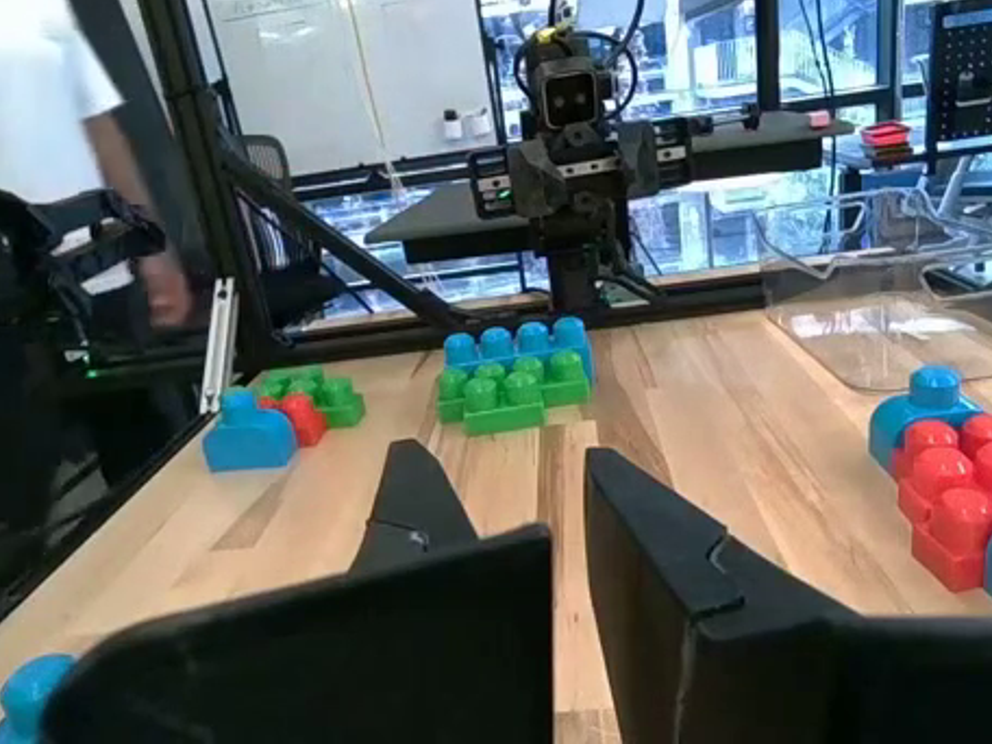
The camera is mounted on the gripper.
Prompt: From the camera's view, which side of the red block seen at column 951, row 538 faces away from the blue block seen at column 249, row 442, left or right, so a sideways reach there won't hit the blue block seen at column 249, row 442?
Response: right

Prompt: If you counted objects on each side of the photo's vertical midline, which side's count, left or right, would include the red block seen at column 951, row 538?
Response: right

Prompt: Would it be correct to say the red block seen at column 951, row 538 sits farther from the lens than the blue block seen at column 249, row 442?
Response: no

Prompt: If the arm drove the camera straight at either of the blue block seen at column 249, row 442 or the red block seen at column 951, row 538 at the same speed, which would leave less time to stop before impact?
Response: the red block

